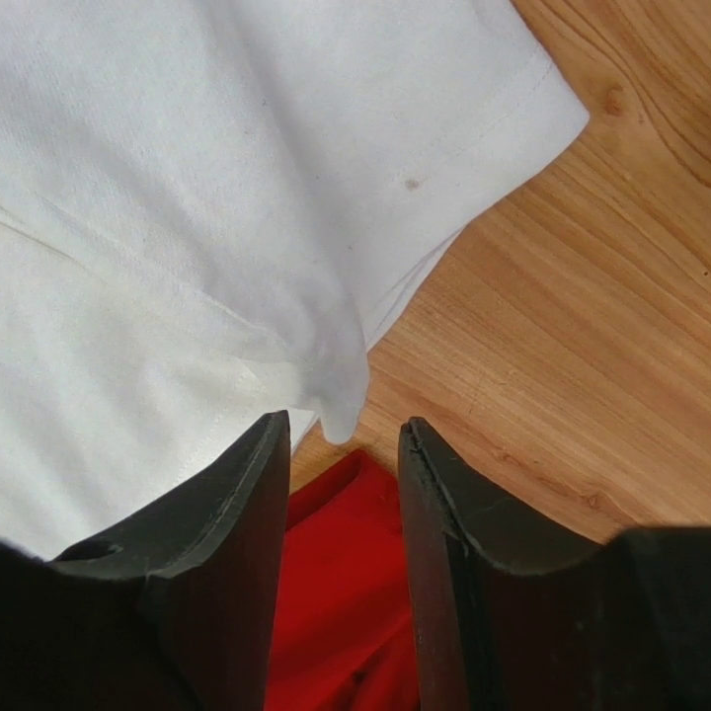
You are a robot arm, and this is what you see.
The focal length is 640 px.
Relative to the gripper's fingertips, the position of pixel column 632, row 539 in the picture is lower.
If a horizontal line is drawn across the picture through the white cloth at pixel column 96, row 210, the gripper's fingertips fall below it.
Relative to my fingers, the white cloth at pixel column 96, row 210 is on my left.
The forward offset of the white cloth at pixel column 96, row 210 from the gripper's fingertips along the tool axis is 4.6 centimetres.
